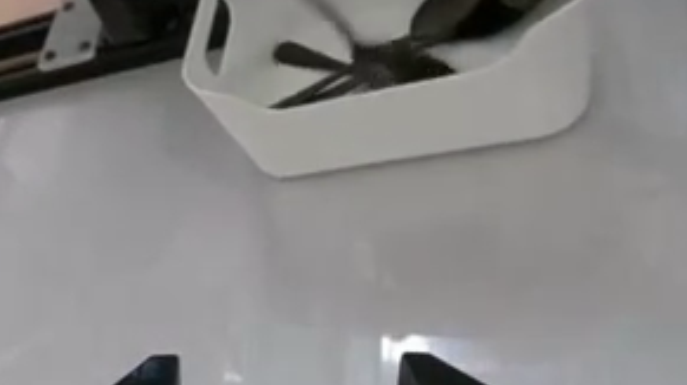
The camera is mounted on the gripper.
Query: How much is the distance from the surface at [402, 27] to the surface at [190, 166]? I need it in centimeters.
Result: approx. 15.4cm
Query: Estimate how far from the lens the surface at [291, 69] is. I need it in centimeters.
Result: approx. 48.0cm
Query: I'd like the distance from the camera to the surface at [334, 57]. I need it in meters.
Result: approx. 0.481m
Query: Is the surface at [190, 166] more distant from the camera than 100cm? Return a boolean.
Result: false
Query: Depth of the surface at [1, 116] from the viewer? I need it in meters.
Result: approx. 0.574m
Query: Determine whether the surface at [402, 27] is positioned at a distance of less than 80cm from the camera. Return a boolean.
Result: true
